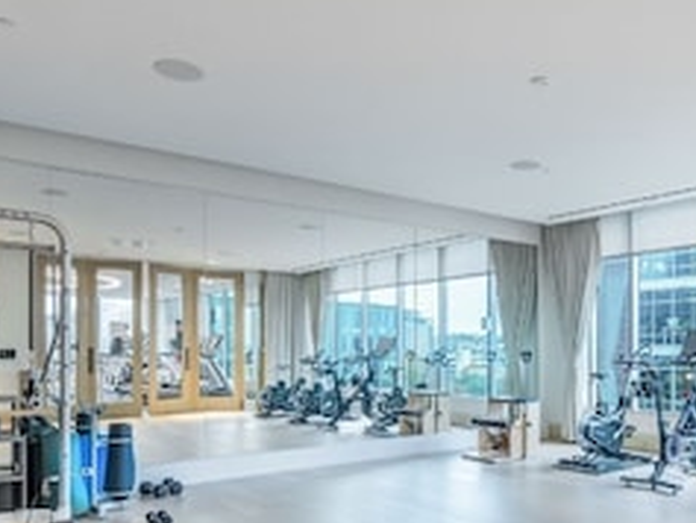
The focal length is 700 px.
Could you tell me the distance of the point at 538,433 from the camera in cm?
835

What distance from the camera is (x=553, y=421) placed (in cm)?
874

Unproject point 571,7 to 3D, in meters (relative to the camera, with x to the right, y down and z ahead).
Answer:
(1.10, -1.20, 3.37)

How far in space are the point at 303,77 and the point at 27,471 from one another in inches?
136

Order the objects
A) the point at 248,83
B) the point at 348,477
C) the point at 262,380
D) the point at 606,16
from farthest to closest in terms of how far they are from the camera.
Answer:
the point at 262,380 → the point at 348,477 → the point at 248,83 → the point at 606,16

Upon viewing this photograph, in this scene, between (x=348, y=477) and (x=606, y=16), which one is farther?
(x=348, y=477)

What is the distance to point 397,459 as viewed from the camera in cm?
762

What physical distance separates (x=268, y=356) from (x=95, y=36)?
463 cm

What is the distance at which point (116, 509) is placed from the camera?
18.1 feet

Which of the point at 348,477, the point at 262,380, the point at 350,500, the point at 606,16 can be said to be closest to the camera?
the point at 606,16

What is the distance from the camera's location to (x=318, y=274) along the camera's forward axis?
27.5 ft

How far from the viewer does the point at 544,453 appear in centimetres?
780

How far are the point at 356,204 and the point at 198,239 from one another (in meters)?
1.66

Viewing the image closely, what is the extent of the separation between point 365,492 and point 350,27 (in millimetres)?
3834

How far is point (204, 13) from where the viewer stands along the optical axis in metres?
3.76

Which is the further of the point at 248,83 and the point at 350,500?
the point at 350,500

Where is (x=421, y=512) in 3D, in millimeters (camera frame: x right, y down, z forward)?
(586, 1933, 5104)

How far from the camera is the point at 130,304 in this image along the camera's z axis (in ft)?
23.5

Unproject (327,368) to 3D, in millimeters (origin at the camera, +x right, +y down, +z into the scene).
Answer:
(-175, 1344, 8447)

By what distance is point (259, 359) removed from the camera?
8094 mm

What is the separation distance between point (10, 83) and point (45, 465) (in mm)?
2697

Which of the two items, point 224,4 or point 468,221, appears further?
point 468,221

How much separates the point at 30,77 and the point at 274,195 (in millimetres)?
2606
